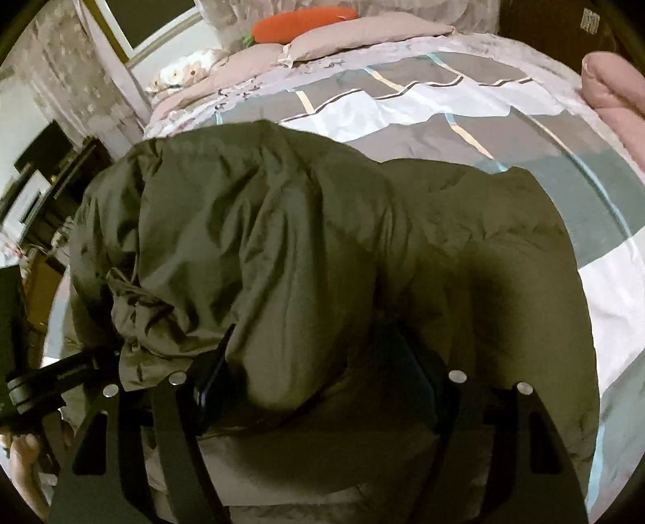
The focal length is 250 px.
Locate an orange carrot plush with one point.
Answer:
(302,17)

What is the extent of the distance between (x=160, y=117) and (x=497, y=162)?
3.971 ft

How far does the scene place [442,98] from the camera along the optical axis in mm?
341

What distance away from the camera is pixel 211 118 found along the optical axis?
56.9 cm

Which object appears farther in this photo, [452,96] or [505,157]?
[452,96]

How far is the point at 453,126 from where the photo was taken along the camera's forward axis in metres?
0.288

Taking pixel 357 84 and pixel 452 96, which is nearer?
pixel 452 96

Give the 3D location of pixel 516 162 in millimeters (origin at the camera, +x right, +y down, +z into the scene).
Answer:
(244, -125, 229)

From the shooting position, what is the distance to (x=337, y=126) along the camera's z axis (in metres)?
0.351

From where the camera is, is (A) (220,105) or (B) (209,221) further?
(A) (220,105)

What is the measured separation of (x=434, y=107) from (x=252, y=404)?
446 millimetres

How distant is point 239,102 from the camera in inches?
22.77

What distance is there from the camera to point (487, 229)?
0.141 m

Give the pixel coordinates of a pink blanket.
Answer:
(616, 86)

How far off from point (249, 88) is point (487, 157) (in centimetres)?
75.2

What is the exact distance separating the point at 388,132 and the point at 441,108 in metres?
0.127

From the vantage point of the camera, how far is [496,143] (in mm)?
253

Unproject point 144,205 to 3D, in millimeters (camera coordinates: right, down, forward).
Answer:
(-99, -32, 113)

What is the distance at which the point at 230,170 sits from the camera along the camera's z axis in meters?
0.117
